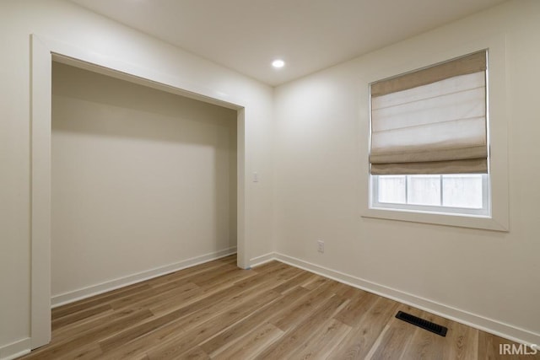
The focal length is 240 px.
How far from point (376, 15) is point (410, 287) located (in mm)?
2484

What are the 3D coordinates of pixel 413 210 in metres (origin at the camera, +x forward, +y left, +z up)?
(2.33, -1.41, -0.30)

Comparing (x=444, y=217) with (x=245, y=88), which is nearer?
(x=444, y=217)

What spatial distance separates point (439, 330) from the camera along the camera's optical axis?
6.17 feet

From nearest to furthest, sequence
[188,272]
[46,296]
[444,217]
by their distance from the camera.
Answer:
[46,296]
[444,217]
[188,272]

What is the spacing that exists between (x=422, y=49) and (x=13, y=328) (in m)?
3.94

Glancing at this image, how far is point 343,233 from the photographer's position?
9.17 ft

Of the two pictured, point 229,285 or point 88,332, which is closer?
point 88,332

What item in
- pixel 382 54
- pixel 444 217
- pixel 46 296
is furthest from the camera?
pixel 382 54

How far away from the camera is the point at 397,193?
249cm

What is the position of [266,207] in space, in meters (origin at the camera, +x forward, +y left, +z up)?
(3.48, 0.06, -0.41)

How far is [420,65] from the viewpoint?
2238mm

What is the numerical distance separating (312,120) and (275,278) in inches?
80.0

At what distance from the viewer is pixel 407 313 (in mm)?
2141

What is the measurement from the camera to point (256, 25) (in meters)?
2.17

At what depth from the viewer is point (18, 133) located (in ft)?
5.40

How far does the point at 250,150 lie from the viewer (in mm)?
3242

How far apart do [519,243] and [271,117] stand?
2.90 meters

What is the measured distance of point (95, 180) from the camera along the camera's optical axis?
253cm

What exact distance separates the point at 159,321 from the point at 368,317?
1804 mm

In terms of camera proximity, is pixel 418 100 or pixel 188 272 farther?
pixel 188 272

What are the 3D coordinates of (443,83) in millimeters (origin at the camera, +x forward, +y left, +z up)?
(2137, -1556, 863)

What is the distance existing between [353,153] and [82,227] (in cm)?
299
